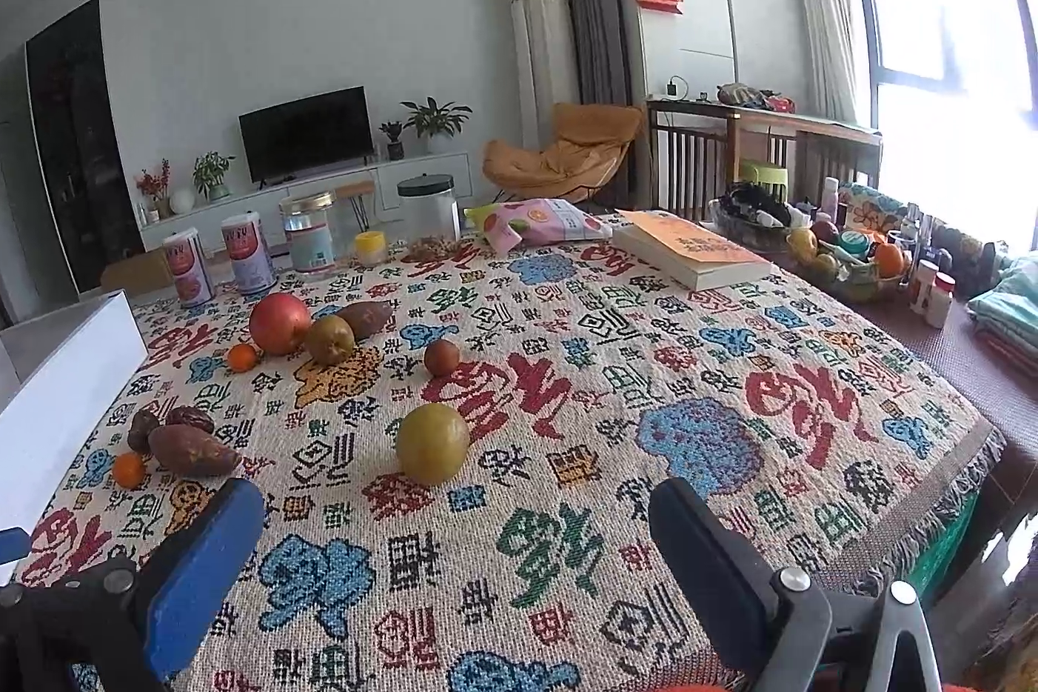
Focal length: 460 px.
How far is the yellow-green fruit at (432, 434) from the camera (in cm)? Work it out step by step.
Physical span ≈ 5.3 cm
Edge pixels: (432, 403), (432, 485)
Apparent span = 485 - 403 = 82 px
Distance = focal length × physical span / apparent span = 460 × 5.3 / 82 = 29.7 cm
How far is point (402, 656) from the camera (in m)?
0.191
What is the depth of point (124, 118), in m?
2.304
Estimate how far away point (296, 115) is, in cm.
261.6
